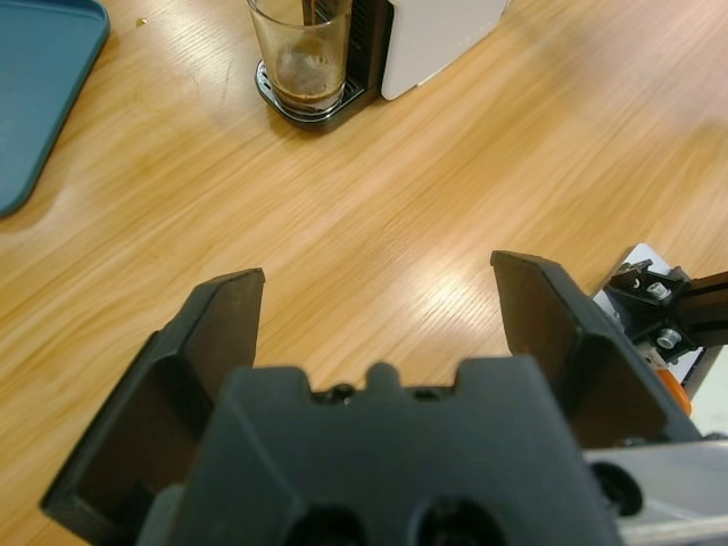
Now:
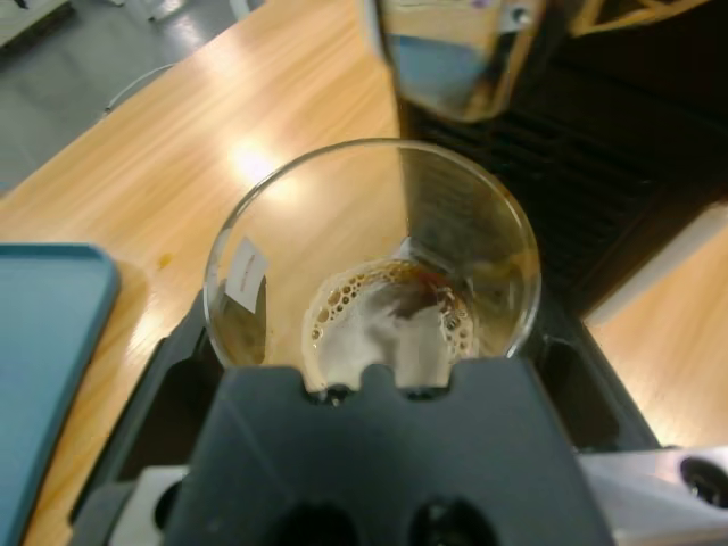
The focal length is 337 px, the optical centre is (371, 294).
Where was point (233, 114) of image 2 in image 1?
out of view
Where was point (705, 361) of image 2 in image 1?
[431, 130]
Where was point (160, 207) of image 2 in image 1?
out of view
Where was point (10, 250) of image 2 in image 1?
out of view
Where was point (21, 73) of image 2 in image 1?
out of view
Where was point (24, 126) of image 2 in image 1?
out of view
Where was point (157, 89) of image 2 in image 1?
out of view
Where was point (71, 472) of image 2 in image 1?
[81, 129]
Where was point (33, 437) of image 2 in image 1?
[53, 106]
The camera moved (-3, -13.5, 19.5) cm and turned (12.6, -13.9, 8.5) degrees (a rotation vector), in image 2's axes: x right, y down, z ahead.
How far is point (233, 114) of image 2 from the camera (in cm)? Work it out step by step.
In image 1: out of view, so can't triangulate
Depth by eye ~ 28.2 cm
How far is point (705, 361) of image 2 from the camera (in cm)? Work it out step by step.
In image 1: (431, 130)
Lens distortion: too large to triangulate
Depth by eye ~ 15.4 cm
